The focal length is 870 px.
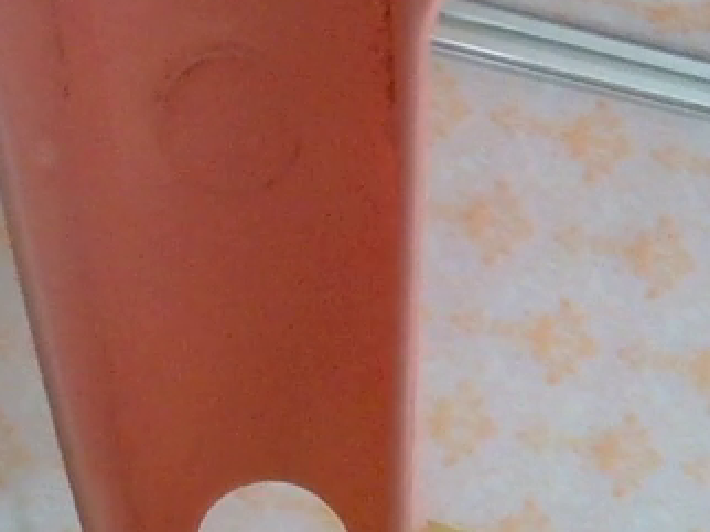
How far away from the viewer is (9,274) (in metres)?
0.540

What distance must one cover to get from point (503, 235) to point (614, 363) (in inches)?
4.72

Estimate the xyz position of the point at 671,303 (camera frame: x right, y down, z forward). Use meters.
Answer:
(0.222, 0.026, 0.638)

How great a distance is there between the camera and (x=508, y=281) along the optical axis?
61.4 cm

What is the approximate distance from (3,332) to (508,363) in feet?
1.114

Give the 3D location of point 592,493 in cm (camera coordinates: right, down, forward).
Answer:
(16.3, 15.8, 62.5)

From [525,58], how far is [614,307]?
0.184 metres

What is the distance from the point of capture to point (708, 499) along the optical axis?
0.642m

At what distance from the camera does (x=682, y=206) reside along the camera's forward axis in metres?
0.640

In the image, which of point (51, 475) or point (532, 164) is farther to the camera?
point (532, 164)

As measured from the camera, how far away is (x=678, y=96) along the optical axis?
2.041ft

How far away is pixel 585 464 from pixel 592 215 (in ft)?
0.570

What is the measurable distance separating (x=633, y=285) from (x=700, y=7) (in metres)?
0.194

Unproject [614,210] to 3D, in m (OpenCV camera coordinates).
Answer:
(0.180, -0.039, 0.630)

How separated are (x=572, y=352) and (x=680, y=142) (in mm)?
169

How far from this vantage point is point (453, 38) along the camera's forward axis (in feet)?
1.932

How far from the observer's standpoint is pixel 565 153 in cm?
62.2

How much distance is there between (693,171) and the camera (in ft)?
2.106

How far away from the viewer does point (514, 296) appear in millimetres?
615
